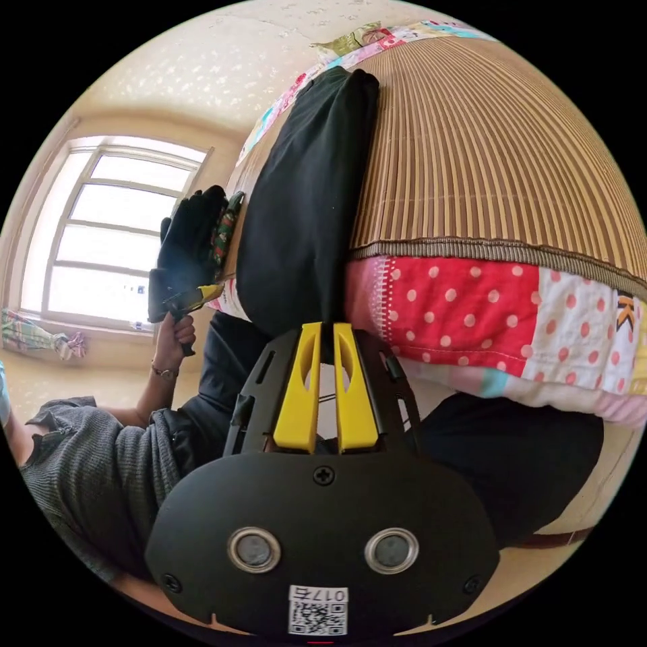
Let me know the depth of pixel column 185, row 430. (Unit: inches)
12.9
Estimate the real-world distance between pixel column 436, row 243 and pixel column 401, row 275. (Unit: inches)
1.9
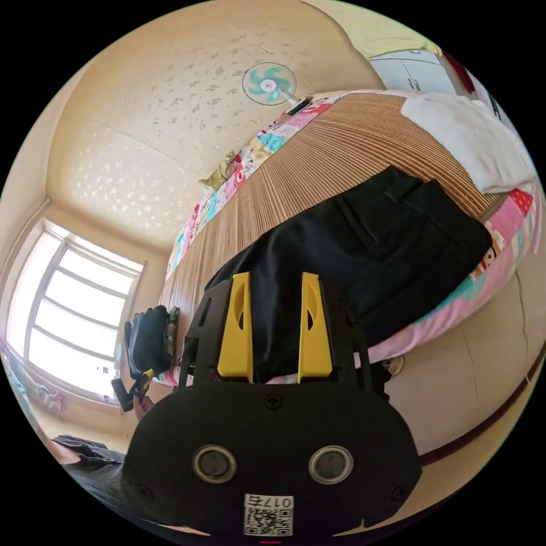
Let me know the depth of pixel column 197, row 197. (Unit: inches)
67.9
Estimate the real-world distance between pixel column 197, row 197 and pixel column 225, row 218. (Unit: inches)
49.1
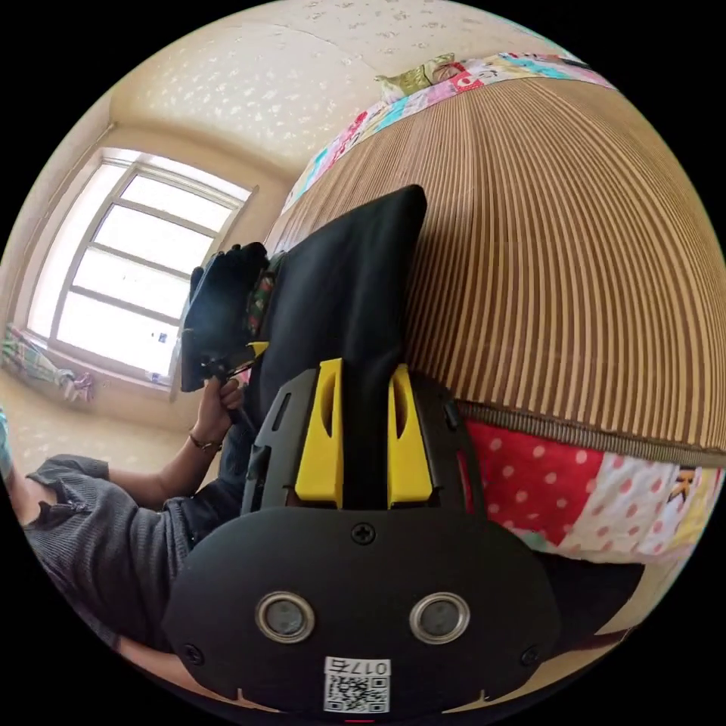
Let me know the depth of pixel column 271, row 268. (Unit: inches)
26.8
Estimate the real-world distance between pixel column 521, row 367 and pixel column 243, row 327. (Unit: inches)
29.5
